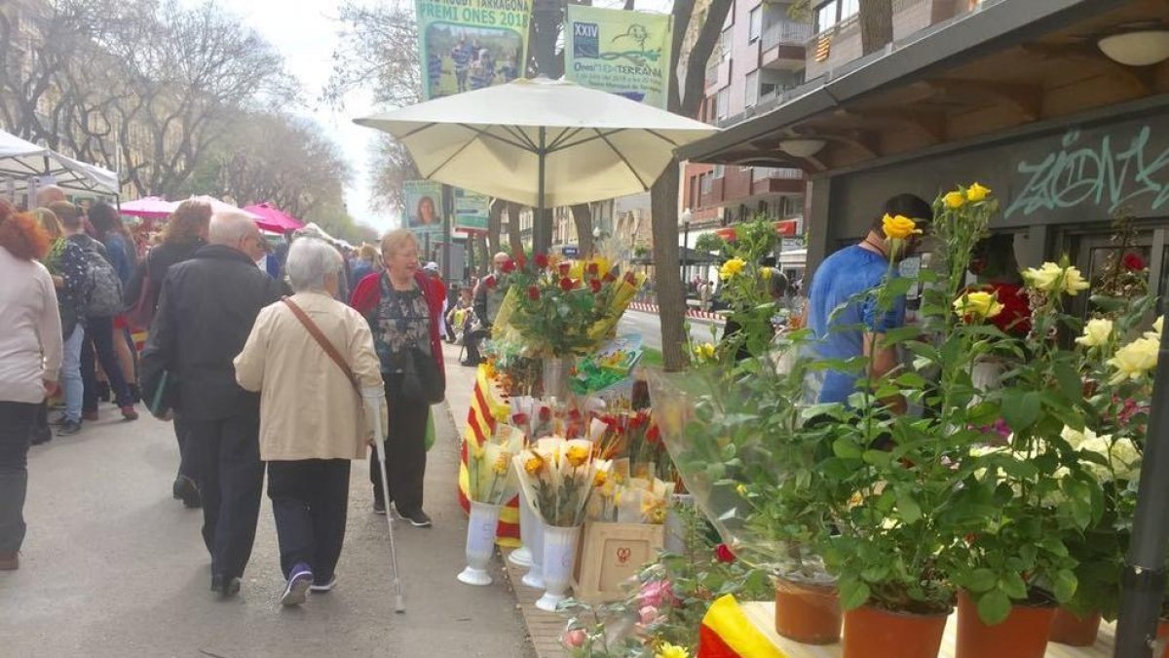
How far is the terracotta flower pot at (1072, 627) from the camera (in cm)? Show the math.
Edge pixels: (1052, 625), (1098, 632)
Physical size ≈ 8.9 cm
Size in pixels = √((1098 - 1052)² + (632 - 625)²) = 47 px
Focal length ≈ 860 px
Distance from the camera = focal length × physical size / size in pixels = 860 × 8.9 / 47 = 162.9 cm
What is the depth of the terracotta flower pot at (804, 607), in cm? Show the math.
Edge pixels: (774, 612), (841, 612)
Physical size ≈ 13.3 cm
Size in pixels = 841 - 774 = 67 px
Distance from the camera = focal length × physical size / size in pixels = 860 × 13.3 / 67 = 170.7 cm
